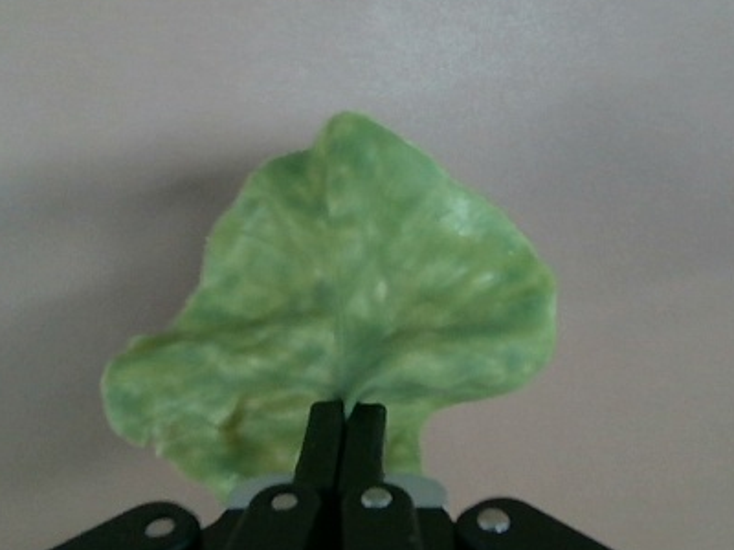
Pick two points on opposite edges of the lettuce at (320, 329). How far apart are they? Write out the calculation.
Real size ~ 7.0 cm
Opposite edges: (207, 245), (431, 412)
Size in the image = sqrt((431 - 207)**2 + (412 - 245)**2) = 279 px
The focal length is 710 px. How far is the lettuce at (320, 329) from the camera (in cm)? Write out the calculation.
Distance from the camera = focal length * real size / size in the image = 710 * 7.0 / 279 = 17.8 cm
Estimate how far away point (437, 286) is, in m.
0.173
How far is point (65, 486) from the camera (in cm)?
34.0
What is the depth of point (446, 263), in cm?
17.4
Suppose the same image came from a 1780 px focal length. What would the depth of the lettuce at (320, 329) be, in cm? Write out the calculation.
Distance from the camera = focal length * real size / size in the image = 1780 * 7.0 / 279 = 44.7 cm
